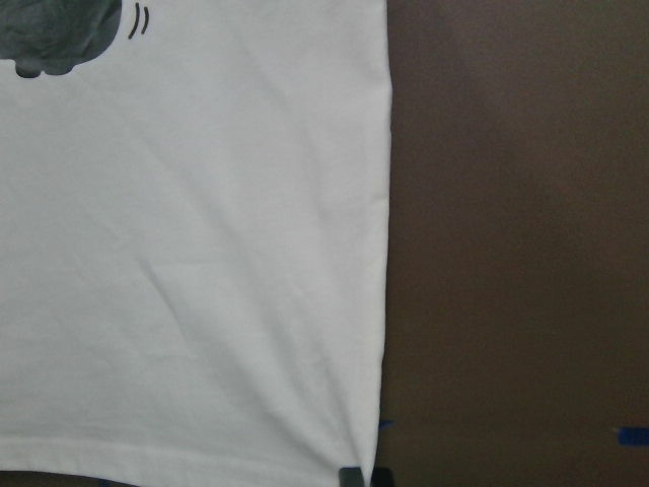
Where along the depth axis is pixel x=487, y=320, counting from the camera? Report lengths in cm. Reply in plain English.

24.4 centimeters from the camera.

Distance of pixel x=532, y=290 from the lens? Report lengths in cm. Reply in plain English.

Roughly 23.7 centimeters from the viewpoint.

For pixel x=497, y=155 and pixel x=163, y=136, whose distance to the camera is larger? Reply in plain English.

Pixel x=163, y=136 is further away.

